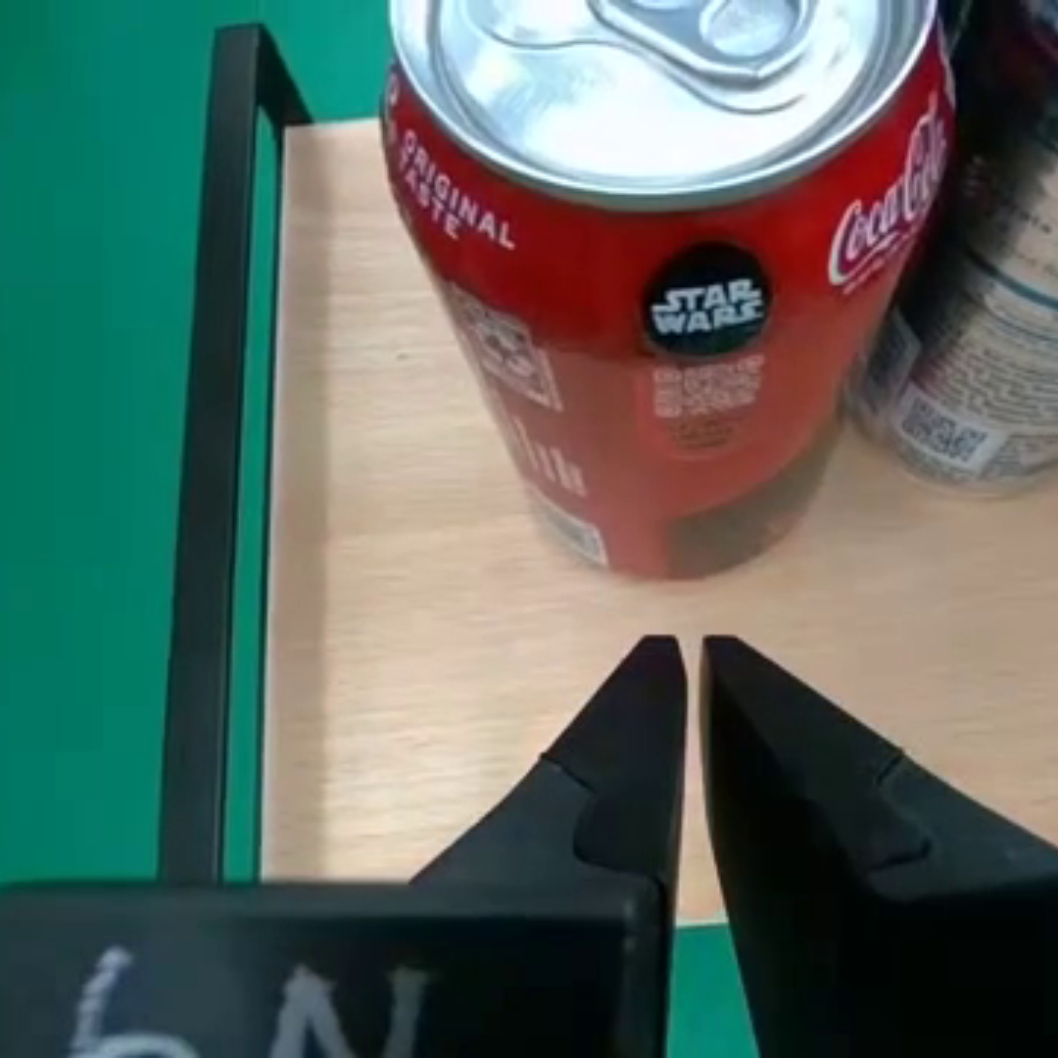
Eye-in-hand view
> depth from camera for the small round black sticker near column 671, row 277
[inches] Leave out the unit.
3.7
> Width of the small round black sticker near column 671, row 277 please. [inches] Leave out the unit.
0.5
